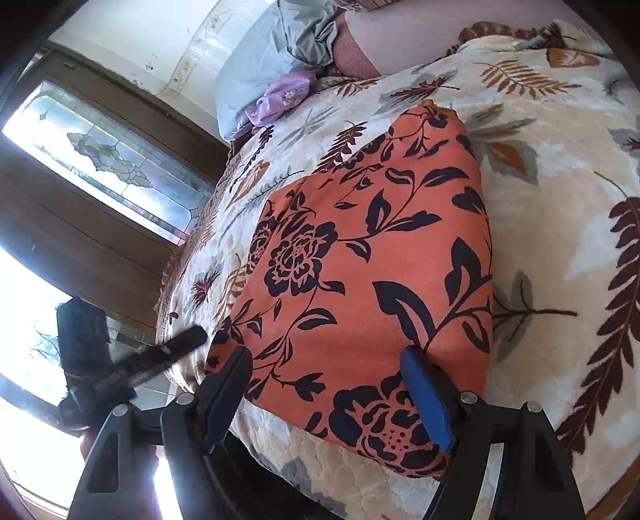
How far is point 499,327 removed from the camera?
0.351 feet

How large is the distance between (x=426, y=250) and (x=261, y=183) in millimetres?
431

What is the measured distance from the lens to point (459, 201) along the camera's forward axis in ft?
0.353

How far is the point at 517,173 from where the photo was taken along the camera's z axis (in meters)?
0.129

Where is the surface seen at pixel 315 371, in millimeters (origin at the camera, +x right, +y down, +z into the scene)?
(-5, 50, 129)

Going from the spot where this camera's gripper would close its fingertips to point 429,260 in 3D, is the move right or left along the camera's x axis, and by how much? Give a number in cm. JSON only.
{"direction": "right", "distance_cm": 4.8}

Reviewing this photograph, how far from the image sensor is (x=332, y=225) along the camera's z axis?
168mm

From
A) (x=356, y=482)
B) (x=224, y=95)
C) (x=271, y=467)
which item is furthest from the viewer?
(x=224, y=95)

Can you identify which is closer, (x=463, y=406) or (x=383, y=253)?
(x=463, y=406)

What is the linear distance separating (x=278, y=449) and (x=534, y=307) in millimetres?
217

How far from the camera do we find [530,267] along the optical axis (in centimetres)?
10.5

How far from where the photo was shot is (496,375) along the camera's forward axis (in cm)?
9.7

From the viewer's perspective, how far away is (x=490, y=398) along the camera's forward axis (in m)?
0.093

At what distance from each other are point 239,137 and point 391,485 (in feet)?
2.823

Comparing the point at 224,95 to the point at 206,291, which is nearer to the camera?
the point at 206,291

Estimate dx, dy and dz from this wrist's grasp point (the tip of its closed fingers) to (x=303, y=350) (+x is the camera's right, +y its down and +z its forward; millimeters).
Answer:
(-13, 4, 11)

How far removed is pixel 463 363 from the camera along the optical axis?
0.084m

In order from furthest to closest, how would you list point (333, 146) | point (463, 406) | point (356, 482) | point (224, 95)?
point (224, 95)
point (333, 146)
point (356, 482)
point (463, 406)

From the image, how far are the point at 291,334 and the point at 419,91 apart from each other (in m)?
0.369

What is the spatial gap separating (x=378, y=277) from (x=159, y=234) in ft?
3.259

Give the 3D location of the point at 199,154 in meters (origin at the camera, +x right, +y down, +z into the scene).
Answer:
(-0.556, -0.565, 0.892)

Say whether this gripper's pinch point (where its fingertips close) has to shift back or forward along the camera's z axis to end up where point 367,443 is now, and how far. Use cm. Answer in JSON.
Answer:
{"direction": "back", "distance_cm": 3.6}

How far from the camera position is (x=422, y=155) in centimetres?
13.7

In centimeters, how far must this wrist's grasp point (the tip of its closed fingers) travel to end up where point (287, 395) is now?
4.0

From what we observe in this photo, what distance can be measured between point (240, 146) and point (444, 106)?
0.667 m

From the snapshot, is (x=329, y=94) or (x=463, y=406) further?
(x=329, y=94)

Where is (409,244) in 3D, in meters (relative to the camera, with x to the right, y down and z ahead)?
(0.043, -0.018, 0.119)
